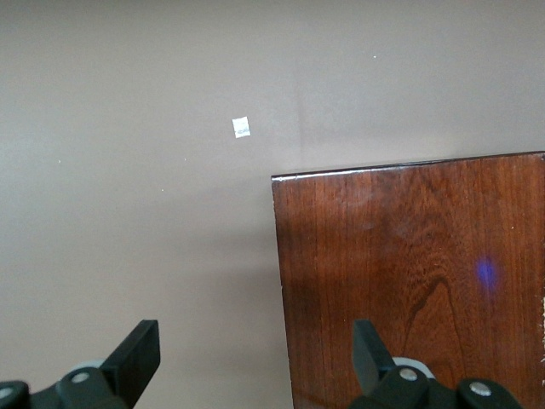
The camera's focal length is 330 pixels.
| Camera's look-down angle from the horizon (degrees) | 82 |
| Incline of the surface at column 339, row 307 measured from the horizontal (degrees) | 0 |
